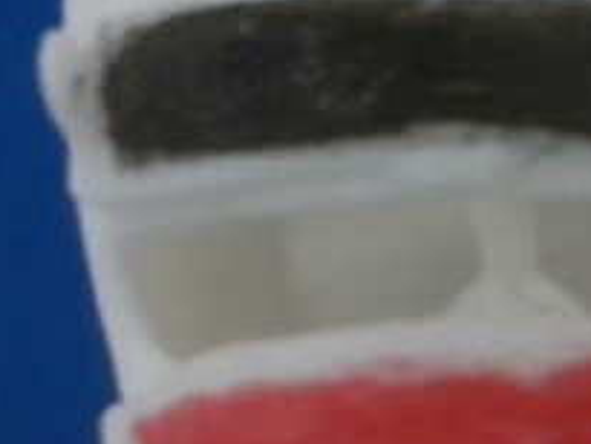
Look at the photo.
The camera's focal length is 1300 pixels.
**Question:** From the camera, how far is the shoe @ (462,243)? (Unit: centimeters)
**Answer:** 8.1 cm.

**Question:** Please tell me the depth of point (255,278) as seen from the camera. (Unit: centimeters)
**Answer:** 8.5 cm.

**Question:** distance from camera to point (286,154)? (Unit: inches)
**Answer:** 3.2 in.

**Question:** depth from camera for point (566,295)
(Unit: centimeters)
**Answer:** 8.1 cm.

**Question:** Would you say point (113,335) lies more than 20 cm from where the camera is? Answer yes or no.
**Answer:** No.

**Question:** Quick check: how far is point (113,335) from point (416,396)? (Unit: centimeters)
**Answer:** 2.5 cm.

